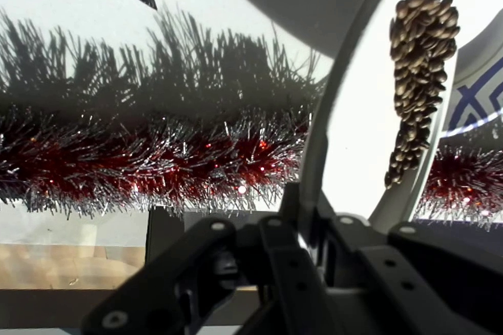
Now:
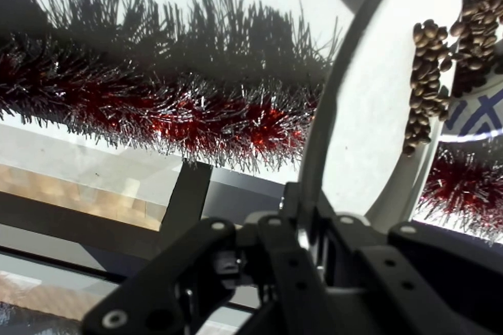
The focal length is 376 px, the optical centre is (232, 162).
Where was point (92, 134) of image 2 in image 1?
[58, 206]
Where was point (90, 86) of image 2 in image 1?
[47, 154]
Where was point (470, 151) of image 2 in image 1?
[455, 143]
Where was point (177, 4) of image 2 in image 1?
[136, 46]
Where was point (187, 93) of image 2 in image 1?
[165, 141]
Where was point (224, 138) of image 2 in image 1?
[214, 181]
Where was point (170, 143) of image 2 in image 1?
[152, 198]
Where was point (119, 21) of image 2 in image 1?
[68, 74]
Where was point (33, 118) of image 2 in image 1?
out of view
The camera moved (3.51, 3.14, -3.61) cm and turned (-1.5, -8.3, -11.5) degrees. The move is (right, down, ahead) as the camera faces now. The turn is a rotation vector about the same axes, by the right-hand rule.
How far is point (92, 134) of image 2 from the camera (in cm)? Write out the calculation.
Match in image 1: (58, 206)
Lens distortion: small
Without the rotation = (58, 206) rotated by (1.5, 8.3, 11.5) degrees = (116, 166)
Shift in y = 166 − 134 = 32 px
Pixels from centre = 166 − 162 = 4 px
Depth = (focal length × move down − pixels from centre × move ahead) ÷ shift = (376 × 3.14 − 4 × (-3.61)) ÷ 32 = (1180.64 − (-14.44)) ÷ 32 = 1195.08 ÷ 32 = 37.3 cm
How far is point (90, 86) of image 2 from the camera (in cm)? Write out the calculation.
Match in image 1: (47, 154)
Lens distortion: small
Without the rotation = (47, 154) rotated by (1.5, 8.3, 11.5) degrees = (116, 115)
Shift in y = 115 − 86 = 29 px
Pixels from centre = 115 − 162 = -47 px
Depth = (focal length × move down − pixels from centre × move ahead) ÷ shift = (376 × 3.14 − (-47) × (-3.61)) ÷ 29 = (1180.64 − 169.67) ÷ 29 = 1010.97 ÷ 29 = 34.9 cm
